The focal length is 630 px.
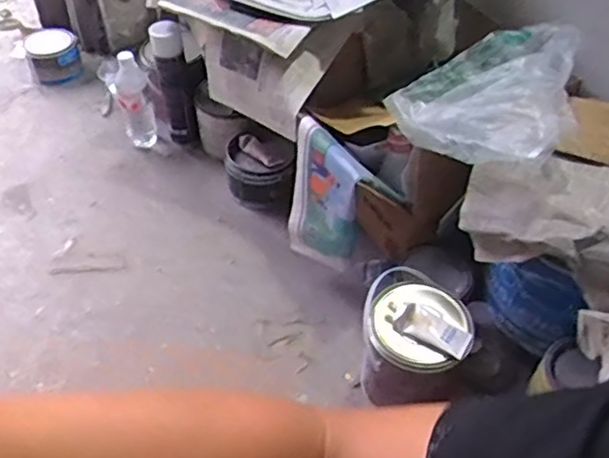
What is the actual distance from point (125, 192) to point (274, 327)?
1.567 ft

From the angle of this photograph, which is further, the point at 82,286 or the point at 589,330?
the point at 82,286

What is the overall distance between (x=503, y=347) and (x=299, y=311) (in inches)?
13.99

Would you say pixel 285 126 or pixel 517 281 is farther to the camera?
pixel 285 126

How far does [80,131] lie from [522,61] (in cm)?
102.6

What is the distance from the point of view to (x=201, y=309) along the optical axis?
3.775 ft

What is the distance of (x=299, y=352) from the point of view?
3.546 feet

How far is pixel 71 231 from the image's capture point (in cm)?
128.0

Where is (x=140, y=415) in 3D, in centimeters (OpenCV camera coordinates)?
(-6.5, 7.4, 25.1)

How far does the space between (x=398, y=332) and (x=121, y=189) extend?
28.05 inches

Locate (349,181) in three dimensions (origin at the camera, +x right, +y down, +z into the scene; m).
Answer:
(0.069, -0.072, 0.960)

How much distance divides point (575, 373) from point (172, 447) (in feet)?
2.612

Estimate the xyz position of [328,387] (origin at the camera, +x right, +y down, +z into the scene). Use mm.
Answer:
(41, 268, 1067)

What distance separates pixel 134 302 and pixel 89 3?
90.1 centimetres

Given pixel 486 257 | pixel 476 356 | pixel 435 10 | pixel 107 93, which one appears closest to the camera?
pixel 486 257

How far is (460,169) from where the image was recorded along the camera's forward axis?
2.989ft

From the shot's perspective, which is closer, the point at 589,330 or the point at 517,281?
the point at 589,330

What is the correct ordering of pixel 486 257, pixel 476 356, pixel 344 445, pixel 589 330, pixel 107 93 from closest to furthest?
pixel 344 445, pixel 589 330, pixel 486 257, pixel 476 356, pixel 107 93

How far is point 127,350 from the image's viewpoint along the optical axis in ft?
3.652

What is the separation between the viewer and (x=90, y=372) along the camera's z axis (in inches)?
43.20

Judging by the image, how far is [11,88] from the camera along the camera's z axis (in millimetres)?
1641

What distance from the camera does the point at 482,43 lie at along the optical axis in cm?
96.1

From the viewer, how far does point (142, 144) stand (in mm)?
1455
